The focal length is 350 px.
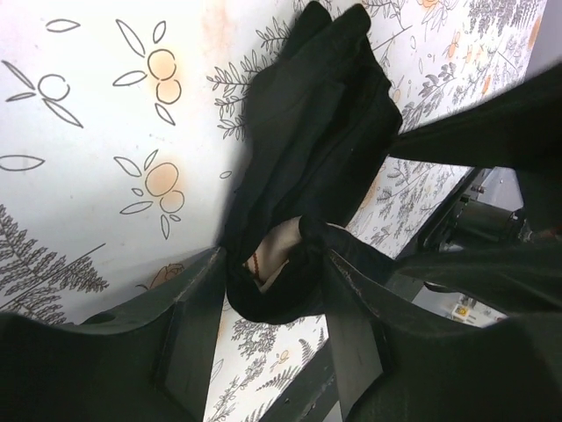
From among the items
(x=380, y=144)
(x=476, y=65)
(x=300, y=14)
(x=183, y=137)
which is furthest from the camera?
(x=476, y=65)

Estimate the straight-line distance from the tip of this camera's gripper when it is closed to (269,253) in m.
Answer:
0.003

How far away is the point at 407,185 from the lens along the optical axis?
29.7 cm

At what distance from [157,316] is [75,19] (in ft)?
0.248

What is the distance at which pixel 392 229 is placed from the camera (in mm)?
305

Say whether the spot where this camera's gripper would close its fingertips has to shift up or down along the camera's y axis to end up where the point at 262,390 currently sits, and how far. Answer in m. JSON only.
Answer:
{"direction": "down", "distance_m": 0.099}

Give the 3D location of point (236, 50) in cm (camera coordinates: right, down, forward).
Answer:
(-1.3, -5.8, 12.3)

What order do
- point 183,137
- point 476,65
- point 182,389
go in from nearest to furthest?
point 182,389 < point 183,137 < point 476,65

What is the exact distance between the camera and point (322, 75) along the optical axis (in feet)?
0.438

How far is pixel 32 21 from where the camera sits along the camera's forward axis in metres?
0.079

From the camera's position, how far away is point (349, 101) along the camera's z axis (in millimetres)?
152

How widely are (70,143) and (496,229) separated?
439mm

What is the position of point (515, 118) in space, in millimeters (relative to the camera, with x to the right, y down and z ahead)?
(105, -42, 149)

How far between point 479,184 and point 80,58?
524 mm

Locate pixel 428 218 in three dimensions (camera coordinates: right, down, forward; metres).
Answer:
(0.172, 0.005, 0.382)

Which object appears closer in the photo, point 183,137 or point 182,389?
point 182,389

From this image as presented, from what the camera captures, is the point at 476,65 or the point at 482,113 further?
the point at 476,65

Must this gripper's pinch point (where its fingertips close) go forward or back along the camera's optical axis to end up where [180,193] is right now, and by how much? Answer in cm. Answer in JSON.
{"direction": "back", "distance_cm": 2.3}

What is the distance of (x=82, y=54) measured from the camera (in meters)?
0.089

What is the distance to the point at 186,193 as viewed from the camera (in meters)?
0.128

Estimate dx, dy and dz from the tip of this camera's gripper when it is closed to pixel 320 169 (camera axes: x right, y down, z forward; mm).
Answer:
(22, -38, 4)

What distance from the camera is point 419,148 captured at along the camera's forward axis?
17.1 cm

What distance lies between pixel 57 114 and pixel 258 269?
9.7cm

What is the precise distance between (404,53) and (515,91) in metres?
0.086

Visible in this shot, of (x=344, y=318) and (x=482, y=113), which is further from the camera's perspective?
(x=482, y=113)

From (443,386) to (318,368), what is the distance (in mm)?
261

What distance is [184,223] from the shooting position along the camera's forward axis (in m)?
0.132
